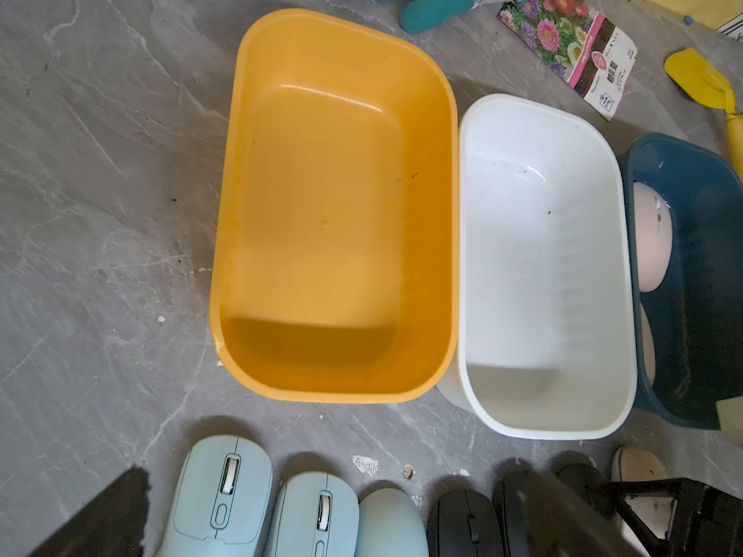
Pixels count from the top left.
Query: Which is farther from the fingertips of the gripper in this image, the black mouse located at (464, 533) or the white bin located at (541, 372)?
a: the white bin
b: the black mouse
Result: a: the white bin
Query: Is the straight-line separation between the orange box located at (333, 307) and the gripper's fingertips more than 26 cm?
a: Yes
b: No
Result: b: No
